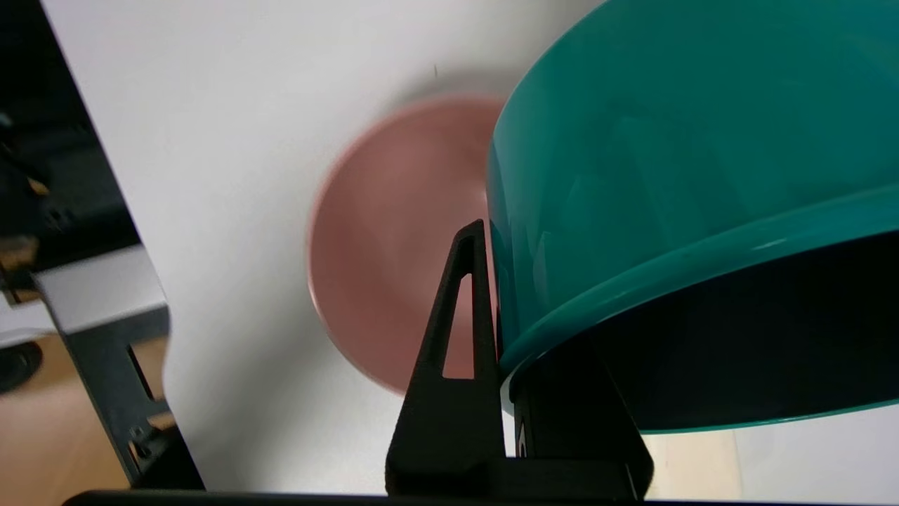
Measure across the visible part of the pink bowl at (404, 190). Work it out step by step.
Real size ≈ 13.1 cm
Opposite edges: (336, 345), (455, 96)
Size in the image = √((455 - 336)² + (345 - 96)²) = 276 px
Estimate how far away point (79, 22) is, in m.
0.249
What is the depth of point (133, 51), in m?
0.254
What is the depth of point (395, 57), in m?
0.268
